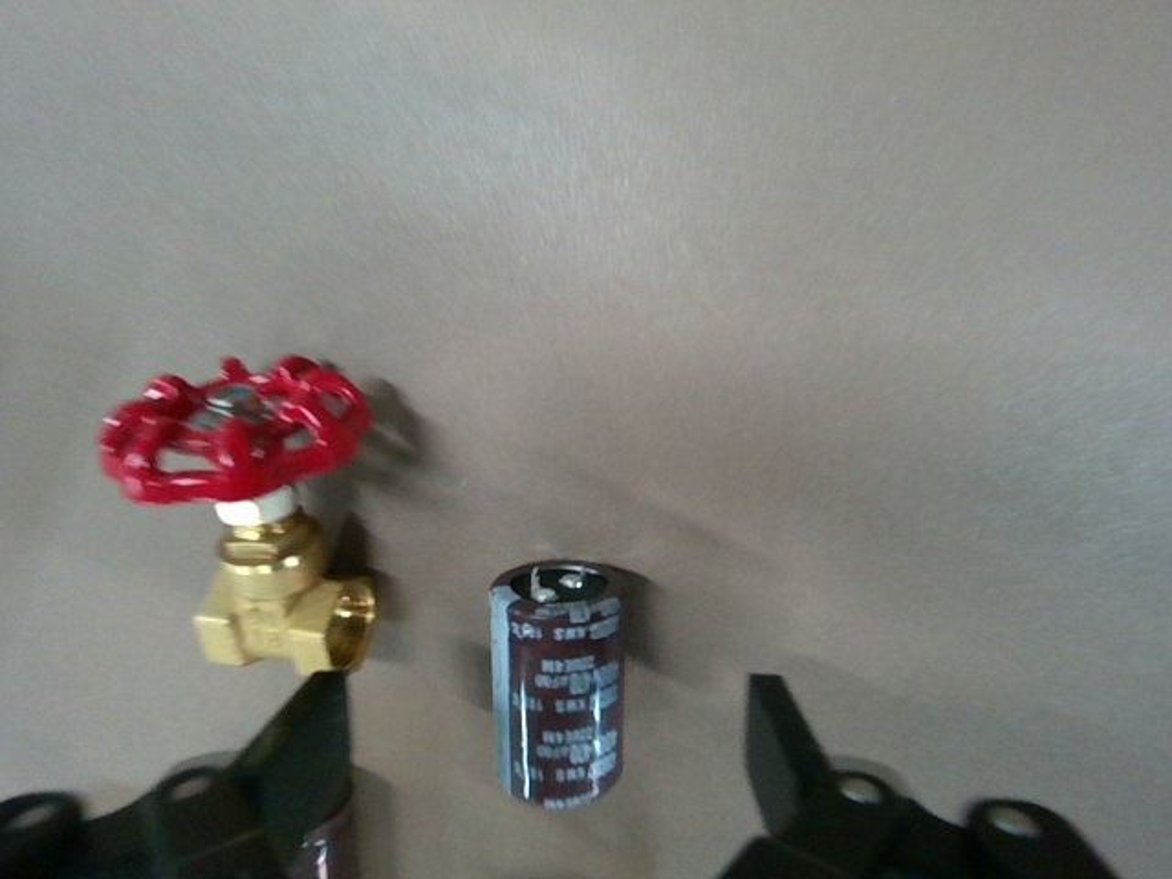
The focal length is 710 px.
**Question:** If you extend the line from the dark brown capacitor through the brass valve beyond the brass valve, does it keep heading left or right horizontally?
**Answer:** Left

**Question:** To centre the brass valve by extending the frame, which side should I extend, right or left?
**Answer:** Left

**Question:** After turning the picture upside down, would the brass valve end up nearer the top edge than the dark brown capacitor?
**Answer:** No

